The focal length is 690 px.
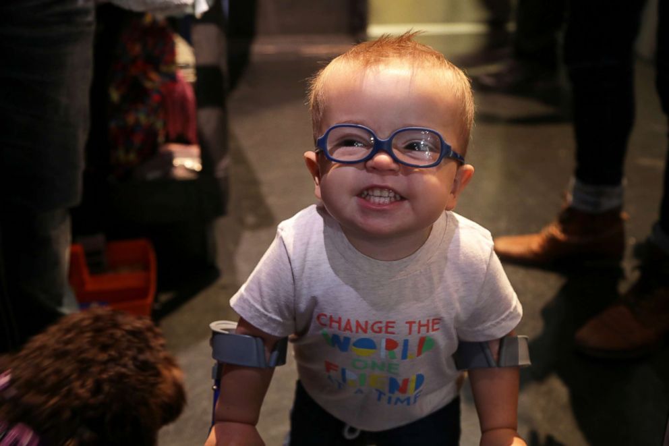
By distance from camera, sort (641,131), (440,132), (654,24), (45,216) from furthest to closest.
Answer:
(654,24)
(641,131)
(45,216)
(440,132)

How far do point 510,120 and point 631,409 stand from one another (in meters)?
1.70

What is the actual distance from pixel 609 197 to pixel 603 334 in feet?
1.22

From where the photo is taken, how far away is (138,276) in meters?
1.62

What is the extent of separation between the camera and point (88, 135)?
1.61 m

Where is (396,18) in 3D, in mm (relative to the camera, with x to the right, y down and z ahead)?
(356, -1178, 3975)

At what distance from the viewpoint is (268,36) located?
3820 mm

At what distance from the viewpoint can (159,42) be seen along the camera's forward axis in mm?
1683

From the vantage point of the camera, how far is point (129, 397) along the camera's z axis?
2.68ft

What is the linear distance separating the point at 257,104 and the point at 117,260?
146 centimetres

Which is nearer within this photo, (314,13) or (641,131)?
(641,131)

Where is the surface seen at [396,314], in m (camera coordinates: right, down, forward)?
(0.08, 0.11, 0.85)

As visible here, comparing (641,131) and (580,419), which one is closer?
(580,419)

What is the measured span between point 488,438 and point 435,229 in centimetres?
28

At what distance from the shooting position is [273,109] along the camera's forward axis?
116 inches

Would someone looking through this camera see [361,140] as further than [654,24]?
No

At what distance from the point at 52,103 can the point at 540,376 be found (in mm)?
1062

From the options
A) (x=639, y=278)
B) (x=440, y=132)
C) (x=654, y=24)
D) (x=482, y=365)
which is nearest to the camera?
(x=440, y=132)

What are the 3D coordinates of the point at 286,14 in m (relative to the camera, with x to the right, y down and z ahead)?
(-0.27, -1.15, 3.81)

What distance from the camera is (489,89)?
10.4 ft

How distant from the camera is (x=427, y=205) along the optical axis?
0.77 metres

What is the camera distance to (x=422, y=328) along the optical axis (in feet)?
2.84

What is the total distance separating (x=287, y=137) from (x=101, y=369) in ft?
6.30
